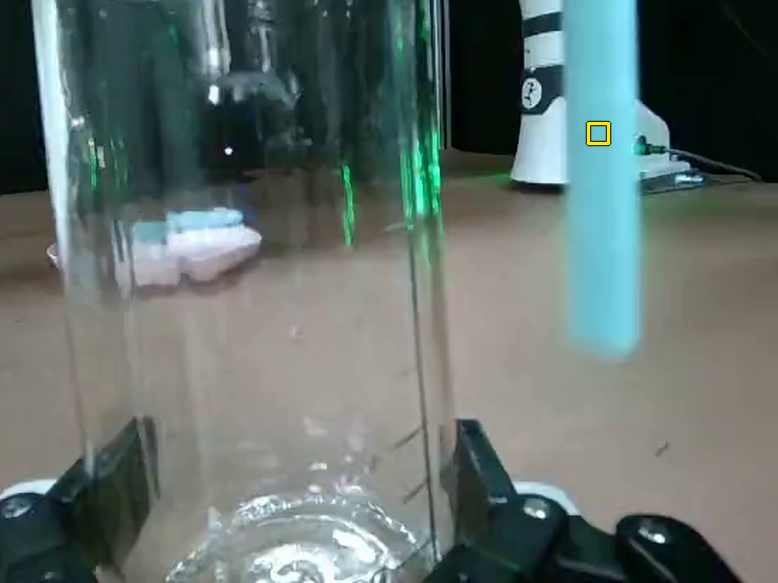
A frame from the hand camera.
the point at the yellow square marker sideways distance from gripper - 7.3 centimeters to the right.
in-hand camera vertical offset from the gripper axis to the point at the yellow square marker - 8.2 centimeters up.
